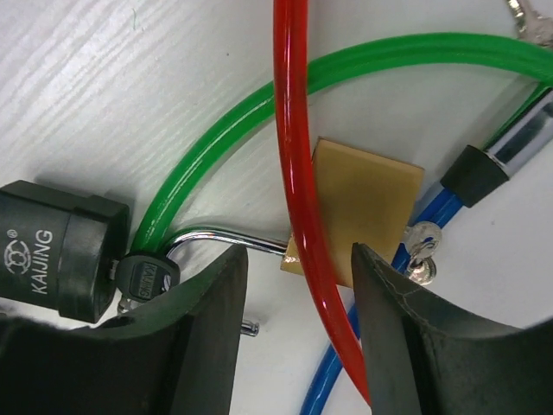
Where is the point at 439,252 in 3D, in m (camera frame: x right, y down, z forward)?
(0.089, 0.024, 0.198)

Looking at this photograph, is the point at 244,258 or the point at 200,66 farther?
the point at 200,66

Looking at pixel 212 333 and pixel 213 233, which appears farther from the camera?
pixel 213 233

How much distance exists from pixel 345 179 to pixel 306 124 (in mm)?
34

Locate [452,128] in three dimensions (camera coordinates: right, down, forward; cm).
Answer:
(8.6, -3.9, 17.6)

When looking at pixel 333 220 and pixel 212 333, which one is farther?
pixel 333 220

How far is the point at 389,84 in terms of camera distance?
6.60 inches

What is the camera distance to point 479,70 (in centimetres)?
16.7

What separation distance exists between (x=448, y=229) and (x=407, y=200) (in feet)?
0.14

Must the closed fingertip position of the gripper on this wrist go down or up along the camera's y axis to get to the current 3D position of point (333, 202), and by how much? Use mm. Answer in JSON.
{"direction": "up", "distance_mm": 19}

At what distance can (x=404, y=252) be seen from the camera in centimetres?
18.4

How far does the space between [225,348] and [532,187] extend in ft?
0.58

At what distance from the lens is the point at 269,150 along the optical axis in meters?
0.18

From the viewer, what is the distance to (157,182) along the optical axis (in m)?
0.18

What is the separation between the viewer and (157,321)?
2.97 inches

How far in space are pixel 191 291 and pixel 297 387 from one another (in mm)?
162

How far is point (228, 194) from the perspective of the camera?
0.18 meters

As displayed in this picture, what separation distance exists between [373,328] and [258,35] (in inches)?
4.97

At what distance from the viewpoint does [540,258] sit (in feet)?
0.67

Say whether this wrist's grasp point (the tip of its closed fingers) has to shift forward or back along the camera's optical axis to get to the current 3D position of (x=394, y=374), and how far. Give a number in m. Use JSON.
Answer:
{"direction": "back", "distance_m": 0.070}

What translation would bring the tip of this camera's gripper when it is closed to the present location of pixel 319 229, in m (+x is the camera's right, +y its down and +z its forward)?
(0.010, -0.007, 0.017)

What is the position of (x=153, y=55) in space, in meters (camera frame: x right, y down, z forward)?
(-0.052, -0.064, 0.161)

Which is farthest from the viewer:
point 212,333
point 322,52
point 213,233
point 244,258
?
point 213,233

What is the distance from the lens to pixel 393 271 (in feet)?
0.35

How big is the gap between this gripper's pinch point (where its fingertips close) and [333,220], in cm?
3.2

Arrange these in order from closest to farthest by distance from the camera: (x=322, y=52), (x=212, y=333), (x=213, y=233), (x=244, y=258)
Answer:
(x=212, y=333) < (x=244, y=258) < (x=322, y=52) < (x=213, y=233)

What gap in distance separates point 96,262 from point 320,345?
0.13 m
